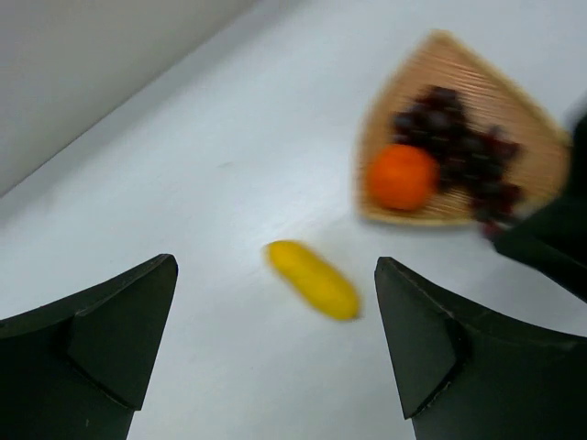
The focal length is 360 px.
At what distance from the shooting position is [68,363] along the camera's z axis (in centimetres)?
8.1

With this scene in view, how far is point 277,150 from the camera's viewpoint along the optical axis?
455 mm

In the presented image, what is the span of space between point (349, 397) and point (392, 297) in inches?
13.09

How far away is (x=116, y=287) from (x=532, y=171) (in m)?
0.420

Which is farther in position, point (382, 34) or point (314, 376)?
point (382, 34)

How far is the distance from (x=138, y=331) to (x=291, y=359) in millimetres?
334

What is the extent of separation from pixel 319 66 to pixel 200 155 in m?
0.191

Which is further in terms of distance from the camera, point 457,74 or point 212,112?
point 212,112

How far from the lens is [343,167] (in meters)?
0.439

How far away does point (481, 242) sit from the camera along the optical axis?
405 millimetres

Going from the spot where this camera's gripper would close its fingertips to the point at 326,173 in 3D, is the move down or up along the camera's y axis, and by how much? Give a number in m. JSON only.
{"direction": "up", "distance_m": 0.078}

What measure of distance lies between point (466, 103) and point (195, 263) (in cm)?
37.8

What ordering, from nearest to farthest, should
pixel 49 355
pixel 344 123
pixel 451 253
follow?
1. pixel 49 355
2. pixel 451 253
3. pixel 344 123

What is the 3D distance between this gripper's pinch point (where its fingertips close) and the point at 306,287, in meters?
0.245

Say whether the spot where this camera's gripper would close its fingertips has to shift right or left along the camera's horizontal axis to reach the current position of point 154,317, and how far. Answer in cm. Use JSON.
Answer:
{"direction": "left", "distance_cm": 4.2}

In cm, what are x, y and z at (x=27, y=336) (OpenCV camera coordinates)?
(-5.0, 2.2, 6.9)

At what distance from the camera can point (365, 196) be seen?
408mm

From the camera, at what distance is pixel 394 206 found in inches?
14.97

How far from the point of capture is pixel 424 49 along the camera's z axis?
419 mm

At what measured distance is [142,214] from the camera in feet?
1.549

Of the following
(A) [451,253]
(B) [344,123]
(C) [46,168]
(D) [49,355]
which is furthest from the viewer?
(C) [46,168]

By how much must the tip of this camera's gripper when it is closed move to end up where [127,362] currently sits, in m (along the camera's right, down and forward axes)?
(-0.043, 0.026, -0.040)

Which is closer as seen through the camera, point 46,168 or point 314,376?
point 314,376

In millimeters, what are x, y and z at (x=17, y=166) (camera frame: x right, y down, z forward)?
(-365, -78, 483)

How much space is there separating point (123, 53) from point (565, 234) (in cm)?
46.8

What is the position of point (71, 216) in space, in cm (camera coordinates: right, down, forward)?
(-29.3, -0.9, 48.8)

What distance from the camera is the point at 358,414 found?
404mm
